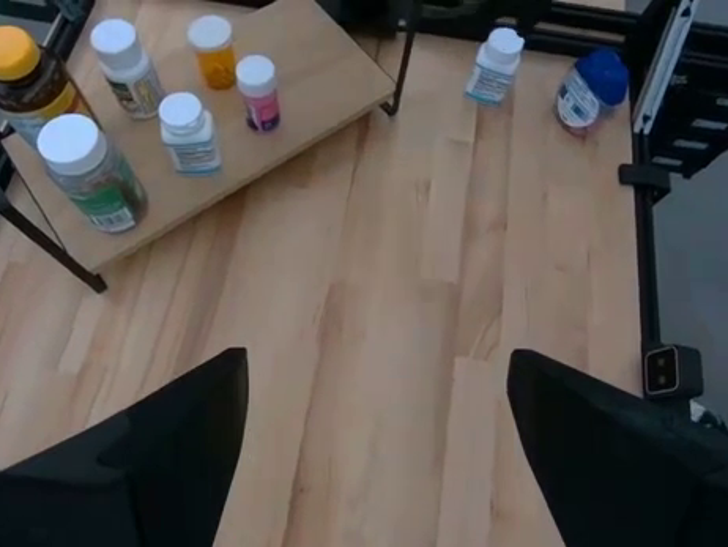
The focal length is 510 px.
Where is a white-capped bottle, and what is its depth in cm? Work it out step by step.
Position in the image: (125, 62)
Edge pixels: (108, 79), (148, 57)
Apparent size = √((148 − 108)² + (79 − 57)²) = 46 px
Real size ≈ 4.5 cm
Depth = focal length × real size / apparent size = 510 × 4.5 / 46 = 49.9 cm
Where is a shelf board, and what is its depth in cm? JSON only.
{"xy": [334, 85], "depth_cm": 59.1}
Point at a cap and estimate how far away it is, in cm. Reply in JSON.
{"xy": [7, 49], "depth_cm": 42.4}
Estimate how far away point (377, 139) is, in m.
0.622
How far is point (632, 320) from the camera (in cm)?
55.0
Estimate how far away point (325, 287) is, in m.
0.550
